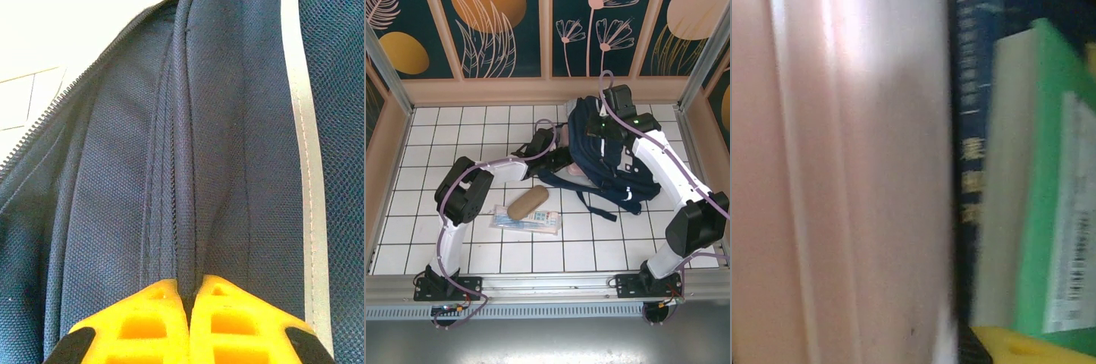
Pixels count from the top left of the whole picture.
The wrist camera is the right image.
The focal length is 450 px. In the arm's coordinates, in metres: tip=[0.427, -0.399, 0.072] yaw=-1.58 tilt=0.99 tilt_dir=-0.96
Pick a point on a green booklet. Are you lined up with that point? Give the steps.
Green booklet: at (1079, 216)
Where the gripper would land if lowered vertically: (856, 347)
Offset right in the picture ≈ 0.065 m
Offset up in the picture ≈ 0.027 m
Picture right, in the arm's axes = (cos(yaw), sin(yaw)) = (cos(-1.58), sin(-1.58)) = (-0.009, -1.000)
Picture up, in the arm's axes = (-sin(yaw), cos(yaw)) = (1.000, -0.009)
Move = offset right × picture right + offset up × picture up = 0.065 × (-0.009, -1.000) + 0.027 × (1.000, -0.009) = (0.026, -0.065) m
Target = tip + move = (0.427, -0.399) + (0.026, -0.065) = (0.453, -0.464) m
Distance to move = √(0.026² + (-0.065)²) = 0.070 m
Lined up (within 0.02 m)? 0.070 ≥ 0.02, so no
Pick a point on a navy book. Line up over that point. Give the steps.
Navy book: at (979, 80)
Where the gripper would land if lowered vertically: (856, 347)
Offset right in the picture ≈ 0.039 m
Offset up in the picture ≈ 0.063 m
Picture right, in the arm's axes = (cos(yaw), sin(yaw)) = (cos(-1.58), sin(-1.58)) = (-0.009, -1.000)
Picture up, in the arm's axes = (-sin(yaw), cos(yaw)) = (1.000, -0.009)
Move = offset right × picture right + offset up × picture up = 0.039 × (-0.009, -1.000) + 0.063 × (1.000, -0.009) = (0.063, -0.040) m
Target = tip + move = (0.427, -0.399) + (0.063, -0.040) = (0.490, -0.439) m
Distance to move = √(0.063² + (-0.040)²) = 0.075 m
Lined up to begin with (within 0.02 m)? 0.075 ≥ 0.02, so no
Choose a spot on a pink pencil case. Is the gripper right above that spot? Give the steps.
Pink pencil case: at (830, 193)
Where the gripper would land if lowered vertically: (856, 347)
Offset right in the picture ≈ -0.025 m
Offset up in the picture ≈ 0.032 m
Picture right, in the arm's axes = (cos(yaw), sin(yaw)) = (cos(-1.58), sin(-1.58)) = (-0.009, -1.000)
Picture up, in the arm's axes = (-sin(yaw), cos(yaw)) = (1.000, -0.009)
Move = offset right × picture right + offset up × picture up = -0.025 × (-0.009, -1.000) + 0.032 × (1.000, -0.009) = (0.032, 0.025) m
Target = tip + move = (0.427, -0.399) + (0.032, 0.025) = (0.459, -0.374) m
Distance to move = √(0.032² + 0.025²) = 0.041 m
Lined up (within 0.02 m)? 0.041 ≥ 0.02, so no
